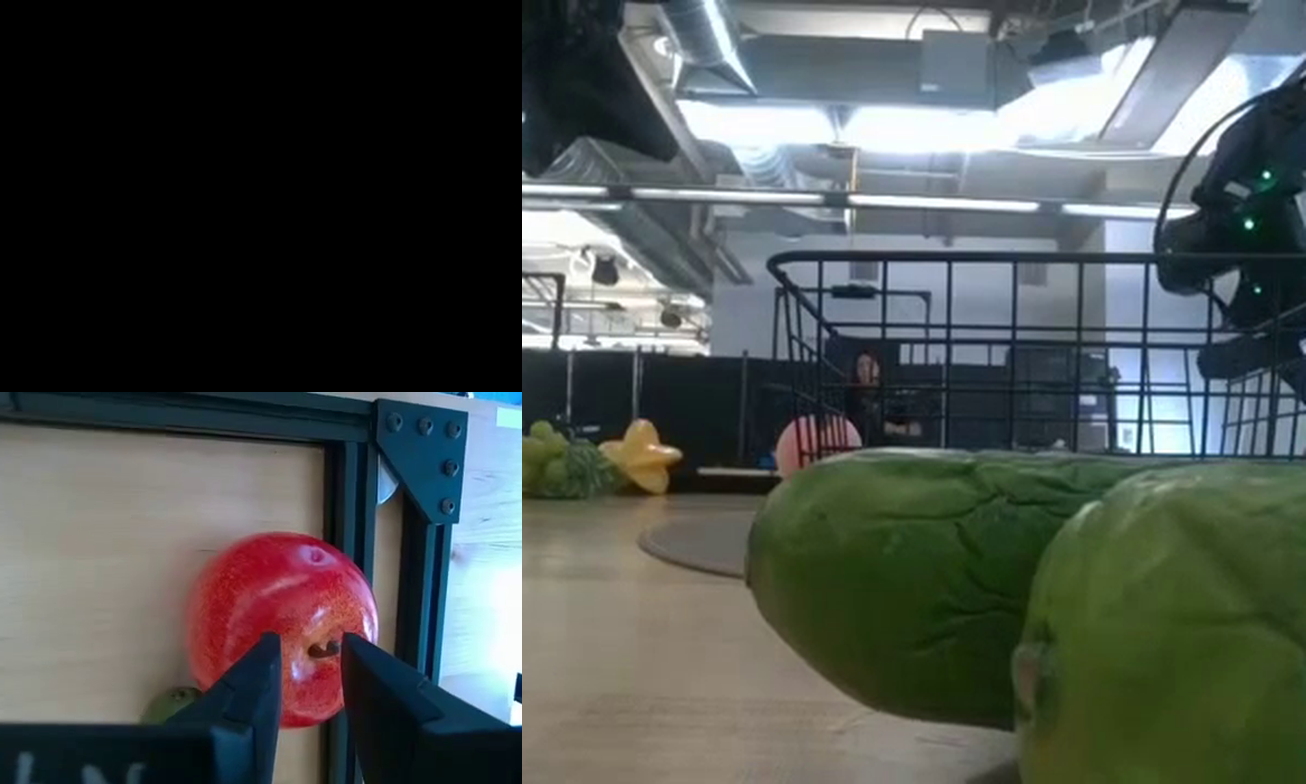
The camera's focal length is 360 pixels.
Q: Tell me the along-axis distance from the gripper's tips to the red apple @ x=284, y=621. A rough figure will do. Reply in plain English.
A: The approach-axis offset between the TCP and the red apple @ x=284, y=621 is 0.02 m.
